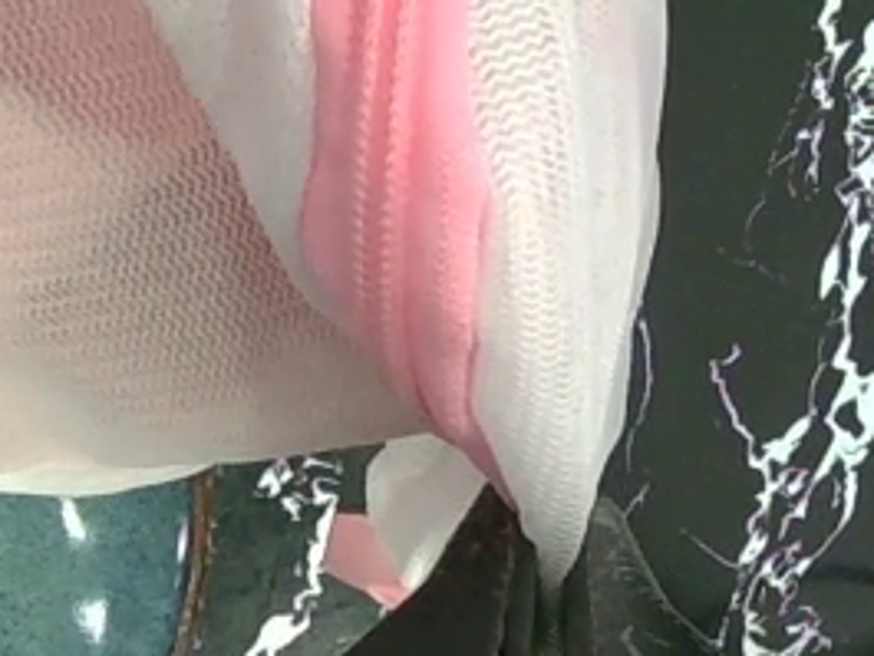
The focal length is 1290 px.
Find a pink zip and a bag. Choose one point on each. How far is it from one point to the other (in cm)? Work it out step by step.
Pink zip: at (400, 189), depth ≈ 12.2 cm
Bag: at (285, 173), depth ≈ 12.7 cm
Offset in the image plane ≈ 1.2 cm
Depth offset = 12.7 - 12.2 = 0.5 cm
Total distance = √(offset in the image plane² + depth offset²) = √(1.2² + 0.5²) = 1.3 cm
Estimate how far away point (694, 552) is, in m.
0.380
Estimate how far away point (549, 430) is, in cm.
12.4
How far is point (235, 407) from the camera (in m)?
0.163
